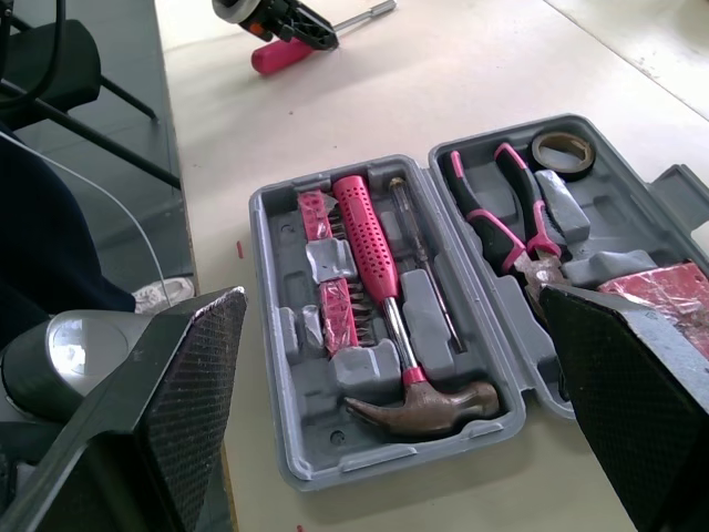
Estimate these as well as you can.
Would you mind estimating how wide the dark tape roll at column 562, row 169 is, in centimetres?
4.4
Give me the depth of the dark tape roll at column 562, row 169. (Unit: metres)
0.297
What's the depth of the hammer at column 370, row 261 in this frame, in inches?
10.3
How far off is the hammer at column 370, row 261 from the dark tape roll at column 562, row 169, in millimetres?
150
